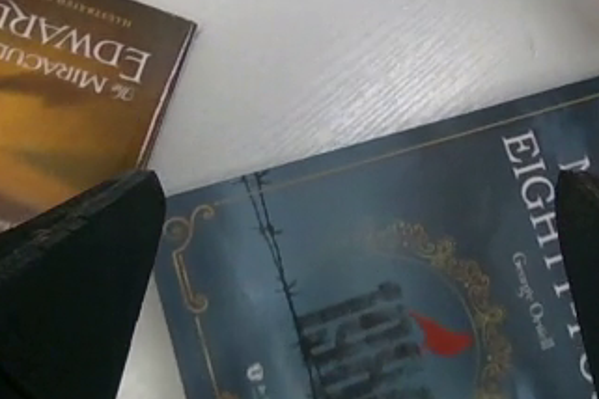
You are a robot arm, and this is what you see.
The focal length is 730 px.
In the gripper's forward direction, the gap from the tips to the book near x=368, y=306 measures 2 centimetres.
